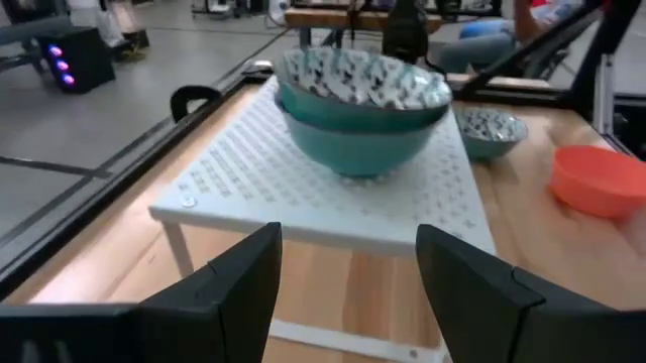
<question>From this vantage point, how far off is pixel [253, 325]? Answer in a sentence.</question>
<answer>The depth at pixel [253, 325] is 76mm.</answer>
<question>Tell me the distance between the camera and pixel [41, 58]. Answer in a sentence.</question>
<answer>From the viewpoint of this photo, pixel [41, 58] is 3239mm away.</answer>
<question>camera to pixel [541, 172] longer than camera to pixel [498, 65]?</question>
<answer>no</answer>
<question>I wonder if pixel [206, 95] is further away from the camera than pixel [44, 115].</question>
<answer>no</answer>
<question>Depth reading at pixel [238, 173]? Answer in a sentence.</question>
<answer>Pixel [238, 173] appears at a camera distance of 243mm.</answer>
